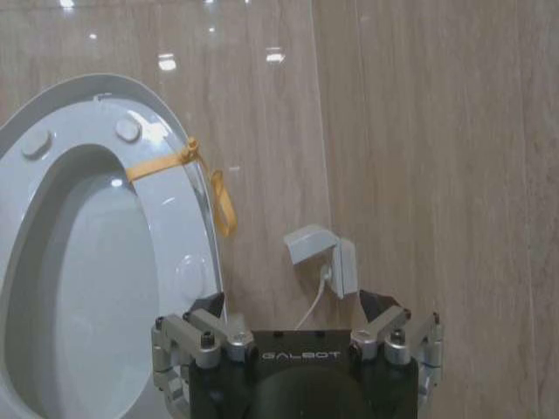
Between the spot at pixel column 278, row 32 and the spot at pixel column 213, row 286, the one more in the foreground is the spot at pixel column 213, row 286.
